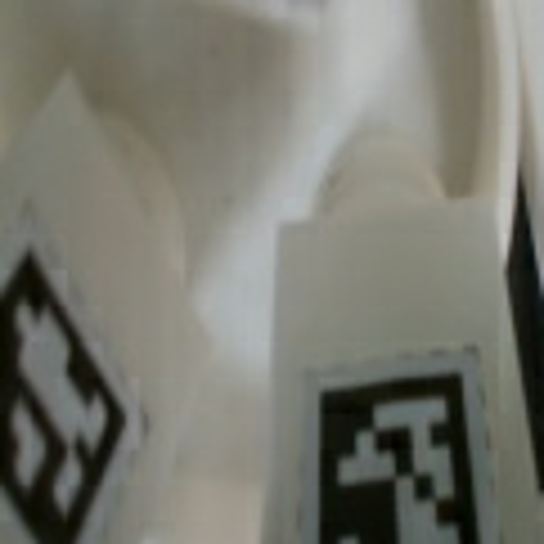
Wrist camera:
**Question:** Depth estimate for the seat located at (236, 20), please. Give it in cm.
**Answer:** approximately 14.5 centimetres

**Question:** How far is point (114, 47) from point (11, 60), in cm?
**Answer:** approximately 2.0 centimetres

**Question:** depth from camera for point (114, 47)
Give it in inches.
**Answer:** approximately 5.9 inches

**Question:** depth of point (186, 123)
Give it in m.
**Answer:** approximately 0.151 metres

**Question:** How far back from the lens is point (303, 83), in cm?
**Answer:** approximately 14.5 centimetres

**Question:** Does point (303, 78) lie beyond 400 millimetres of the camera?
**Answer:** no

